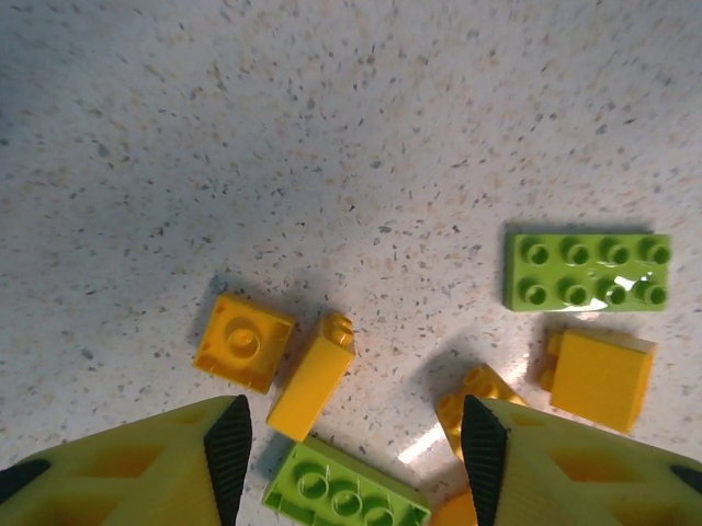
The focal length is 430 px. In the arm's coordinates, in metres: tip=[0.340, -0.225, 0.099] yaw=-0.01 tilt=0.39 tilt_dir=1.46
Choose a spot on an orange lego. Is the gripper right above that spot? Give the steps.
Orange lego: at (247, 334)
Spot straight below the gripper: (350, 346)
Gap right in the image ~ -0.040 m
Gap up in the image ~ 0.001 m
Image right, in the arm's axes = (cos(yaw), sin(yaw)) = (cos(-0.01), sin(-0.01)) = (1.000, -0.010)
Image up, in the arm's axes = (-sin(yaw), cos(yaw)) = (0.010, 1.000)
Move = gap right * image right + gap up * image up = -0.040 * (1.000, -0.010) + 0.001 * (0.010, 1.000) = (-0.040, 0.001) m
New position = tip + move = (0.340, -0.225) + (-0.040, 0.001) = (0.300, -0.224) m
Length of the move = sqrt((-0.040)**2 + 0.001**2) = 0.040 m
Lined up (within 0.02 m)? 0.040 >= 0.02, so no
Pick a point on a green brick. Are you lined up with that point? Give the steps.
Green brick: at (612, 273)
Spot straight below the gripper: (350, 346)
Gap right in the image ~ 0.106 m
Gap up in the image ~ 0.024 m
Image right, in the arm's axes = (cos(yaw), sin(yaw)) = (cos(-0.01), sin(-0.01)) = (1.000, -0.010)
Image up, in the arm's axes = (-sin(yaw), cos(yaw)) = (0.010, 1.000)
Move = gap right * image right + gap up * image up = 0.106 * (1.000, -0.010) + 0.024 * (0.010, 1.000) = (0.106, 0.023) m
New position = tip + move = (0.340, -0.225) + (0.106, 0.023) = (0.446, -0.202) m
Length of the move = sqrt(0.106**2 + 0.023**2) = 0.108 m
Lined up (within 0.02 m)? 0.108 >= 0.02, so no
